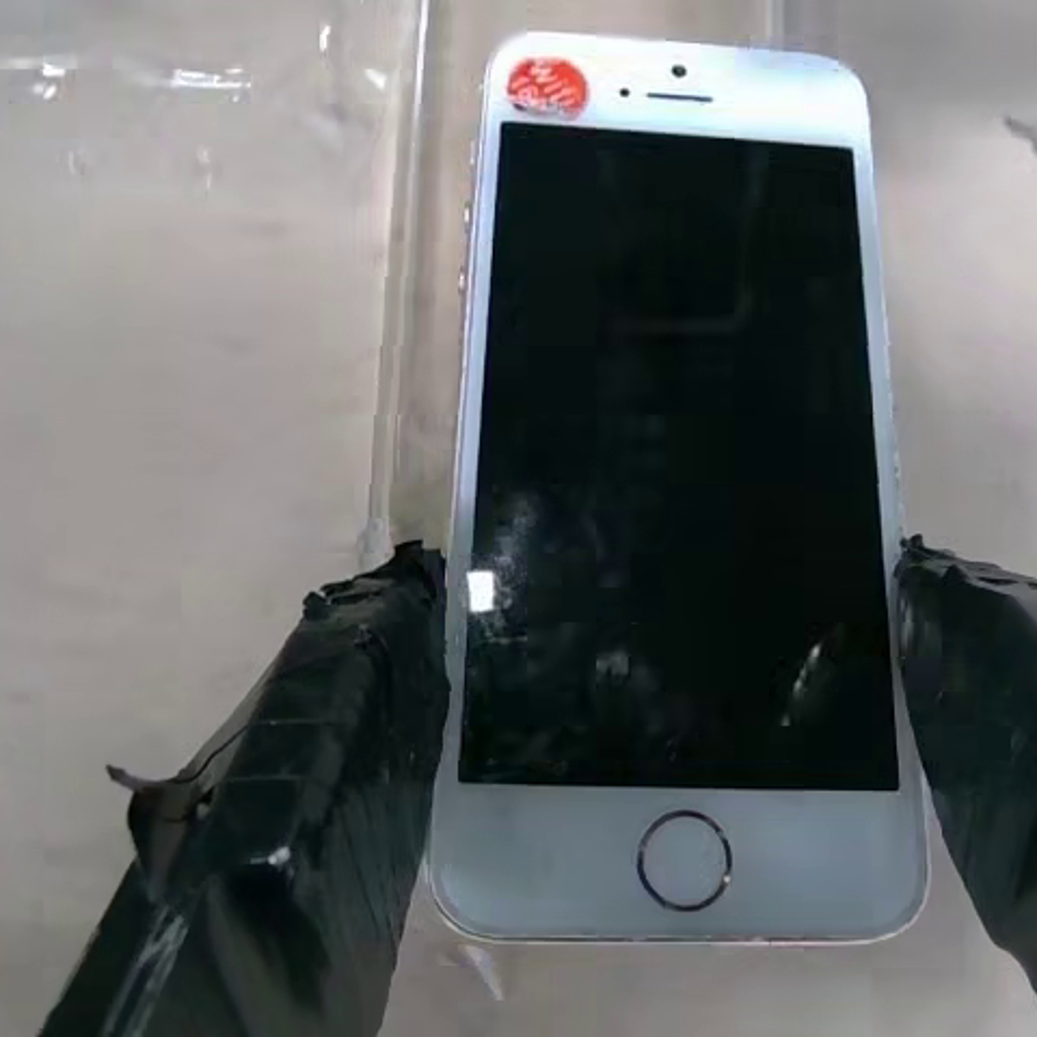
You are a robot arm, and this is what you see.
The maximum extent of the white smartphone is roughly 12 centimetres.
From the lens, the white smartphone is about 10 centimetres away.
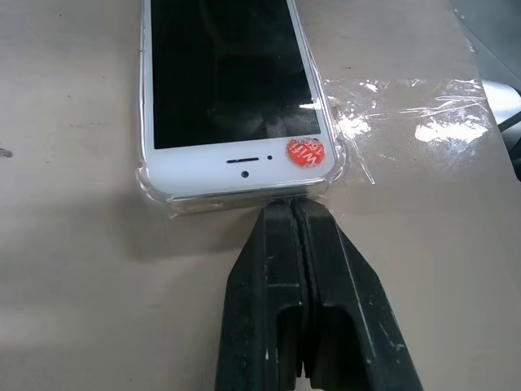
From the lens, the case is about 9 centimetres away.
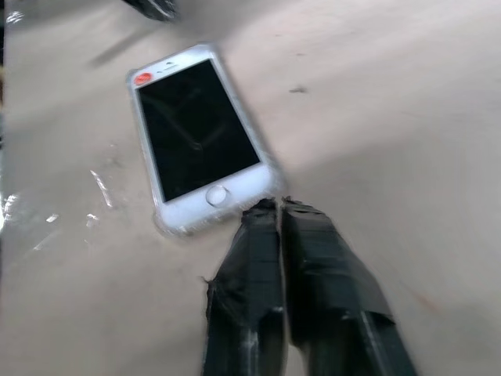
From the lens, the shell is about 15 centimetres away.
